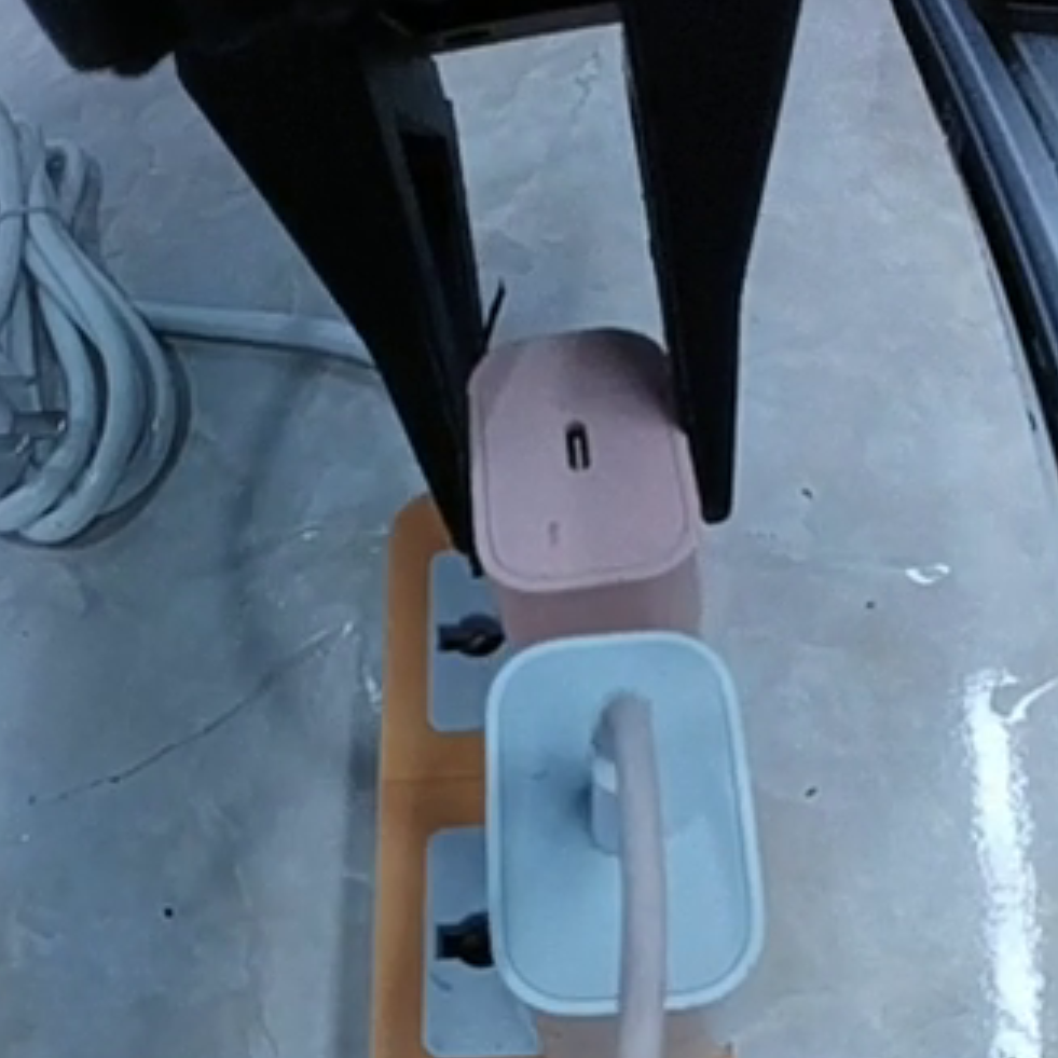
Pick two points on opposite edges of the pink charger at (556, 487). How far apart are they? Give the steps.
Actual span ≈ 2.7 cm
Edges: (475, 494), (694, 477)
Apparent span = √((694 − 475)² + (494 − 477)²) = 220 px
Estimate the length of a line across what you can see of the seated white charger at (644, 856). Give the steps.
Actual span ≈ 2.7 cm
Edges: (488, 869), (756, 847)
Apparent span = √((756 − 488)² + (869 − 847)²) = 269 px
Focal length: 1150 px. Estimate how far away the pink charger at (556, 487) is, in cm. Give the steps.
Distance = focal length × actual span ÷ apparent span = 1150 × 2.7 ÷ 220 = 14.1 cm
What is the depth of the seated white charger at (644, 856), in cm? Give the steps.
Distance = focal length × actual span ÷ apparent span = 1150 × 2.7 ÷ 269 = 11.5 cm
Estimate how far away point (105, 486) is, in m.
0.243
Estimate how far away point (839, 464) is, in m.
0.218
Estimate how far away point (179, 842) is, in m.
0.207
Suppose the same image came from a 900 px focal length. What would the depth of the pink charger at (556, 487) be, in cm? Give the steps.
Distance = focal length × actual span ÷ apparent span = 900 × 2.7 ÷ 220 = 11.0 cm
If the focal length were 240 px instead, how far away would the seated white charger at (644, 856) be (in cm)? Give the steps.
Distance = focal length × actual span ÷ apparent span = 240 × 2.7 ÷ 269 = 2.4 cm
